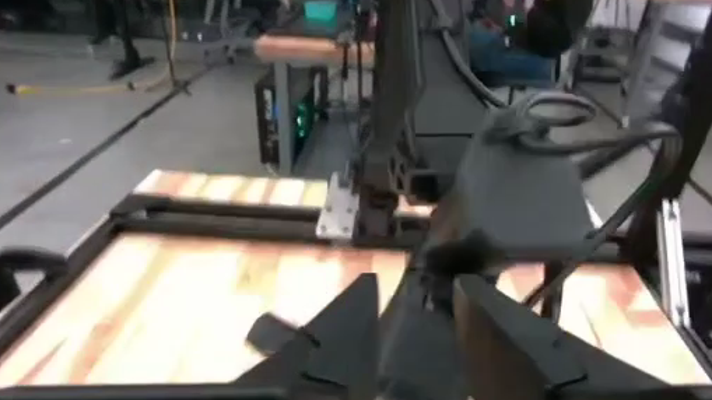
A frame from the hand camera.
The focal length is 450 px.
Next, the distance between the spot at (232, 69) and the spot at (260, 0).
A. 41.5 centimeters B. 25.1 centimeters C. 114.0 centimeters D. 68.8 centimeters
D.
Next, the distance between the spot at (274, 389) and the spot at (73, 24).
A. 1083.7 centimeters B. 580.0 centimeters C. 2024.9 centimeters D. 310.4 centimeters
B.
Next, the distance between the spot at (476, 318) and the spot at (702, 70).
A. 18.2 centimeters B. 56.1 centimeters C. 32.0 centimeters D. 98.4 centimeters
B.
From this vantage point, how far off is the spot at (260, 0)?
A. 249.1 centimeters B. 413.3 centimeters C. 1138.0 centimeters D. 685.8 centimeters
B.
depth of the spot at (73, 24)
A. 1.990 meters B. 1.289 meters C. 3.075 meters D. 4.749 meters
D.
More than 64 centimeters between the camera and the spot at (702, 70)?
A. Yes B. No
B.
